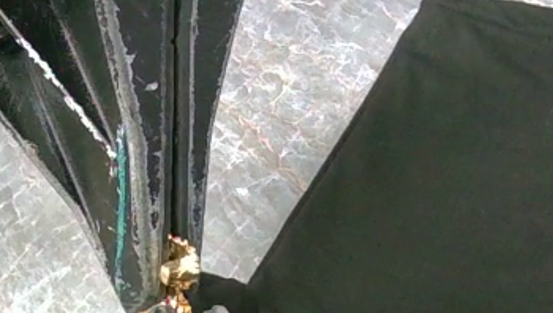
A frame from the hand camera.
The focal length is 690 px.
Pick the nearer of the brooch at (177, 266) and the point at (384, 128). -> The brooch at (177, 266), it seems.
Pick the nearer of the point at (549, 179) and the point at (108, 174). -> The point at (108, 174), it seems.
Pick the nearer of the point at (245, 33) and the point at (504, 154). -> The point at (504, 154), it seems.
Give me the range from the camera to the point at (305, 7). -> Close to 46.2 centimetres.
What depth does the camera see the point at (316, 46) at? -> It's about 44.0 centimetres away.
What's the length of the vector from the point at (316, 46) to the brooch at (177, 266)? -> The distance is about 31.2 centimetres.
